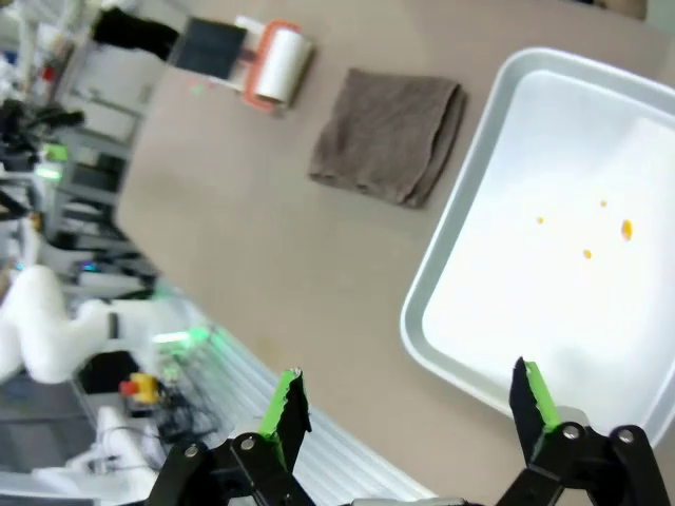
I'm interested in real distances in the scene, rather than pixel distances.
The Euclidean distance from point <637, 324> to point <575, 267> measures 8 cm.
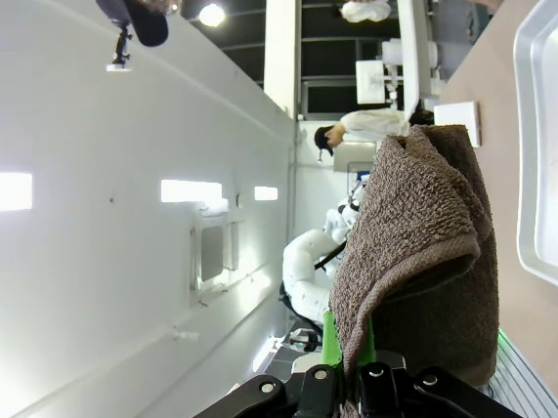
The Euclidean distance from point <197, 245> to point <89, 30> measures 204 cm.
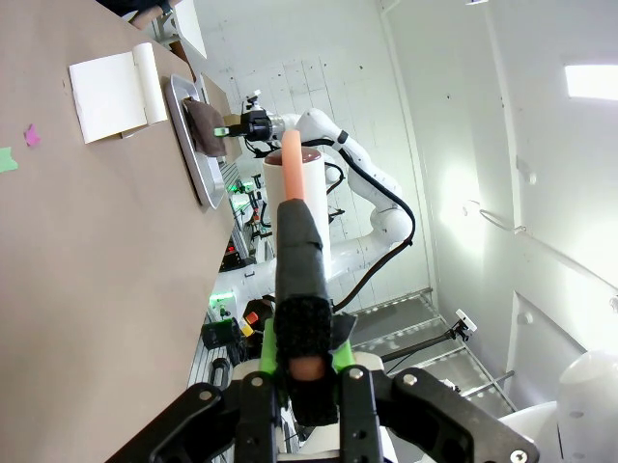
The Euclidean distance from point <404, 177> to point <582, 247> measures 277 cm.
